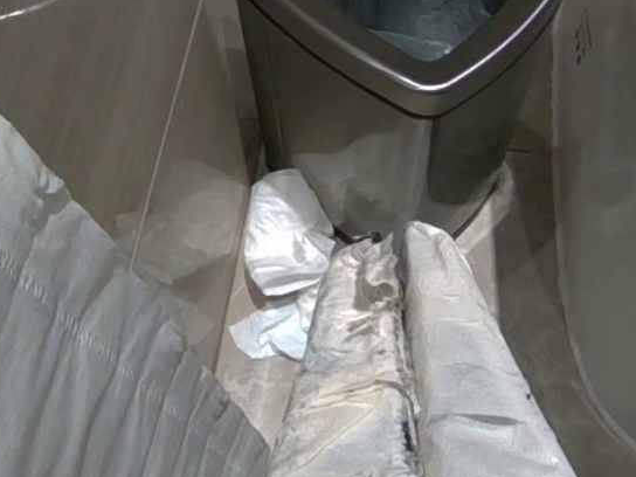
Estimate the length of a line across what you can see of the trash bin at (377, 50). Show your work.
Physical span ≈ 22.7 cm
Edges: (247, 50), (545, 50)
Apparent span = 545 - 247 = 298 px
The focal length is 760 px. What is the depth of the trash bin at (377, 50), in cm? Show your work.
Distance = focal length × physical span / apparent span = 760 × 22.7 / 298 = 57.9 cm
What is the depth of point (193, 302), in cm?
62.1
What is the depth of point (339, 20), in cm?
53.0
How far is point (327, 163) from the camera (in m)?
0.665
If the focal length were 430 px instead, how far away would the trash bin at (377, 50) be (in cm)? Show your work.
Distance = focal length × physical span / apparent span = 430 × 22.7 / 298 = 32.8 cm
